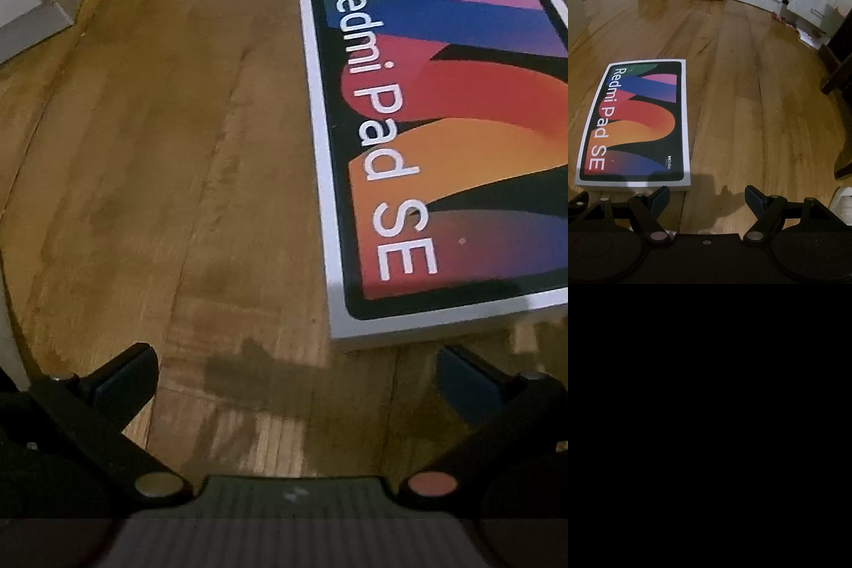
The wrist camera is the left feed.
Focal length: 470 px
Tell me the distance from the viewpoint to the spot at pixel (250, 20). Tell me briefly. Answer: Somewhere near 315 millimeters.
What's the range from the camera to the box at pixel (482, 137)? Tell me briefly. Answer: About 198 millimeters.
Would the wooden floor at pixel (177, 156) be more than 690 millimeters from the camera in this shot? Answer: No.
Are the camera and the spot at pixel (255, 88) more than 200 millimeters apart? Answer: Yes.
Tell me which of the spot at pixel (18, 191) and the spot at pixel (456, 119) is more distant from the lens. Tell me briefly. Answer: Farther: the spot at pixel (18, 191)
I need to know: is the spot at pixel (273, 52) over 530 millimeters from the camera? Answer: No.
